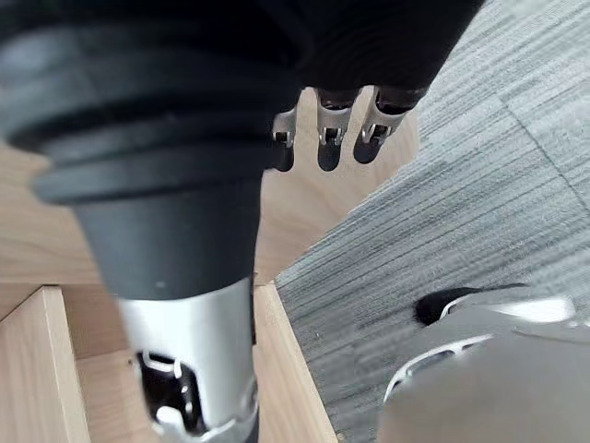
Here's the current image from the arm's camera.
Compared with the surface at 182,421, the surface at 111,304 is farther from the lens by 32.9 centimetres.
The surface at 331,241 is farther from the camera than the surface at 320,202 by 17.5 centimetres.
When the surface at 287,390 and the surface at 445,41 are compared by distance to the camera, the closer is the surface at 445,41.
